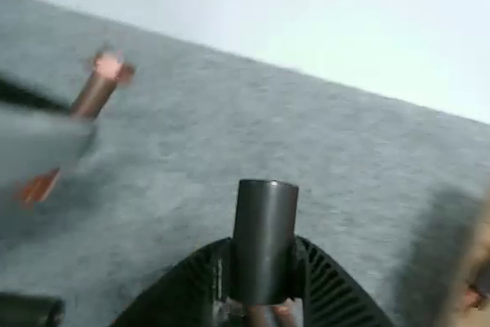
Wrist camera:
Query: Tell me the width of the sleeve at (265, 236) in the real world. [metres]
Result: 0.019 m
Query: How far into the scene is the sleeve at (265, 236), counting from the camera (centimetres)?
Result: 12.2 cm
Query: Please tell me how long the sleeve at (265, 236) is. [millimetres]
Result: 38 mm
